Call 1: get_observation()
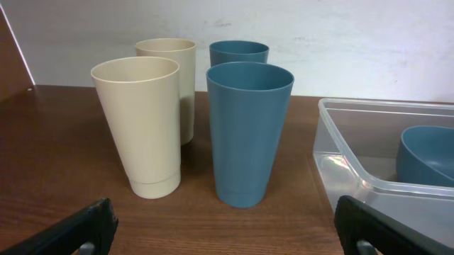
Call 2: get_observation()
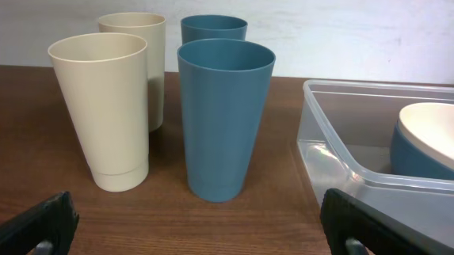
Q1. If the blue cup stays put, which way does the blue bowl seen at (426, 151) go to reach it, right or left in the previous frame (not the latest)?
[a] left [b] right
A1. a

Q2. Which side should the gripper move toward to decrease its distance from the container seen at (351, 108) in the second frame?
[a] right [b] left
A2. a

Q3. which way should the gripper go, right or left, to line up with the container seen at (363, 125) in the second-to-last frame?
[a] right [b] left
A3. a

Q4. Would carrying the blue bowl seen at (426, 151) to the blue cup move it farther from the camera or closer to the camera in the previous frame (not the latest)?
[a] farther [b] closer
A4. b

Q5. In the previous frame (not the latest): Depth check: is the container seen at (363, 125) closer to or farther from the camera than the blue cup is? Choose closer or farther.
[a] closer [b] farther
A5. b

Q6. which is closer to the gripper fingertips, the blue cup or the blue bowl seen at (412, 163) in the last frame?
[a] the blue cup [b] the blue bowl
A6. a

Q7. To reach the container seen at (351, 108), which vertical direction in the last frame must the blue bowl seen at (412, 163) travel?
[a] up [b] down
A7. a

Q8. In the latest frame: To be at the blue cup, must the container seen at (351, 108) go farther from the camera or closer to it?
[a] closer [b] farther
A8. a

